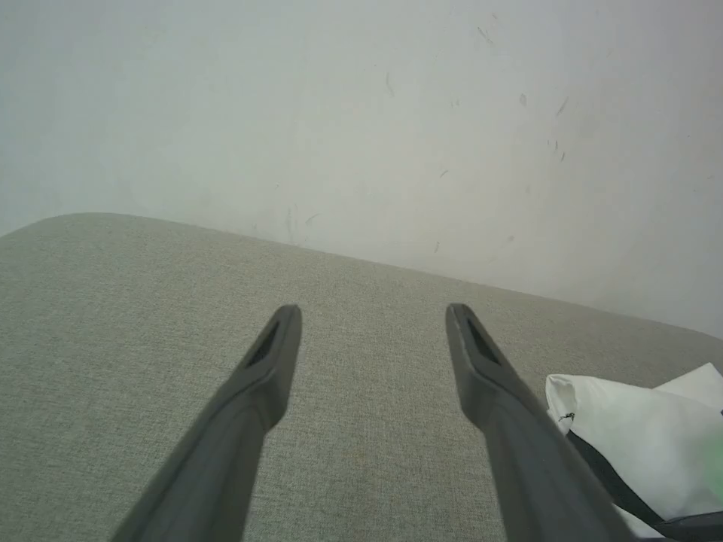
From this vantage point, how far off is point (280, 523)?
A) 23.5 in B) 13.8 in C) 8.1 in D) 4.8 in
C)
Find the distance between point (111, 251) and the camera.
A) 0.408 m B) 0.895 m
A)
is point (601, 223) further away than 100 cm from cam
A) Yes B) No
B)
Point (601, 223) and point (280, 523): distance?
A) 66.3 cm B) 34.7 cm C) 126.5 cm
A)
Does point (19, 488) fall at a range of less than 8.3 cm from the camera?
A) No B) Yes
A)
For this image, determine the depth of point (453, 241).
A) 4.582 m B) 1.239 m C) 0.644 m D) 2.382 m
C)
